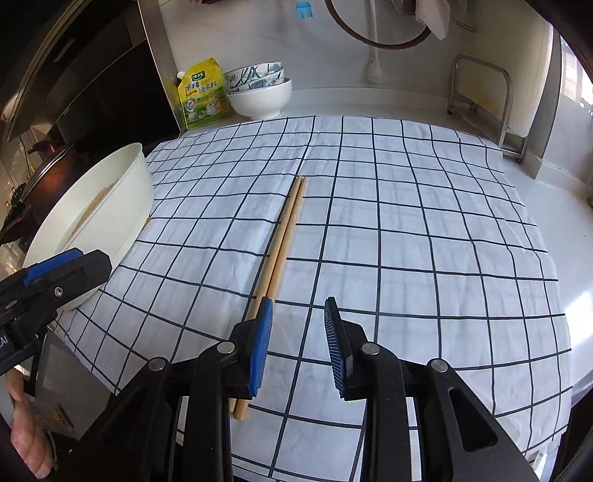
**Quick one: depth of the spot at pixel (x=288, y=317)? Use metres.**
approximately 0.154 m

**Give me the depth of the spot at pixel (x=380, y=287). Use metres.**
approximately 0.158 m

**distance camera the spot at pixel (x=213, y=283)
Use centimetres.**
approximately 17.7 cm

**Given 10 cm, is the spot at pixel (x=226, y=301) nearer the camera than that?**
nope

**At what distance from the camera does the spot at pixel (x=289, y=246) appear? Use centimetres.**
approximately 19.2 cm

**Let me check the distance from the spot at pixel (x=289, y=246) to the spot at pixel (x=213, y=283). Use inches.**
approximately 2.8 in

